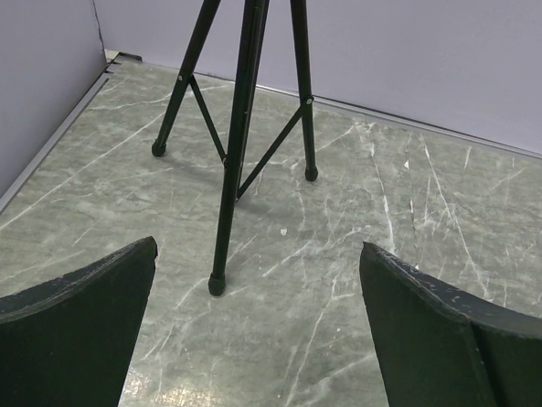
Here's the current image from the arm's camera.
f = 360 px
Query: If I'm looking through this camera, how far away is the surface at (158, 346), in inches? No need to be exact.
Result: 14
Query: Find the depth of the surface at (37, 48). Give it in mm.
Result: 470
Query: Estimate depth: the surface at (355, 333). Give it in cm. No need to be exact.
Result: 39
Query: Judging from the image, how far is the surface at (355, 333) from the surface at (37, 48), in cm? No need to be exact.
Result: 54
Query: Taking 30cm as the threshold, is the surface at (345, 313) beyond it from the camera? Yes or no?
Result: yes
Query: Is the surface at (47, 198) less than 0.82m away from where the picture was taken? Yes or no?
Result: yes
